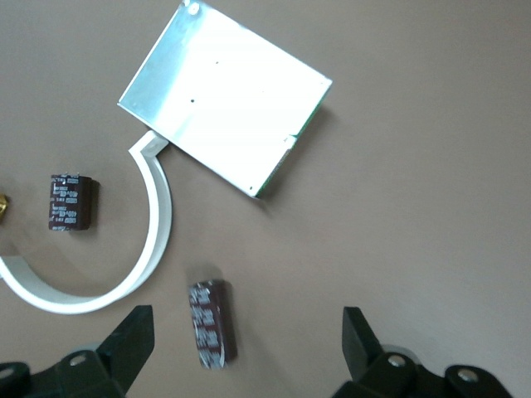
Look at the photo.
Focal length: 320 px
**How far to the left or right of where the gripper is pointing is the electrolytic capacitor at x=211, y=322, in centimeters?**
left: 3.3

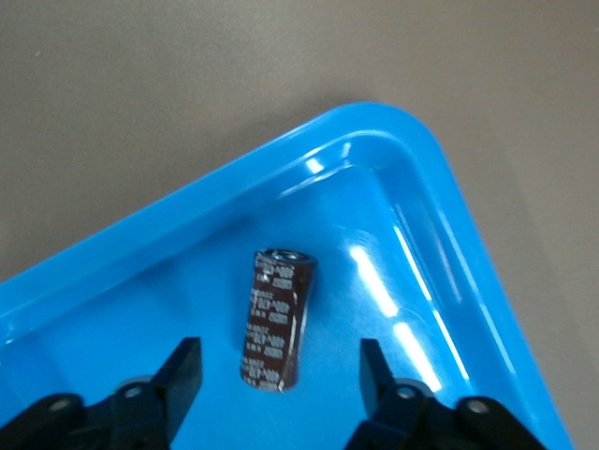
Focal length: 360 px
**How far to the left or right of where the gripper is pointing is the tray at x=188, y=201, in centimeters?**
left: 3.6

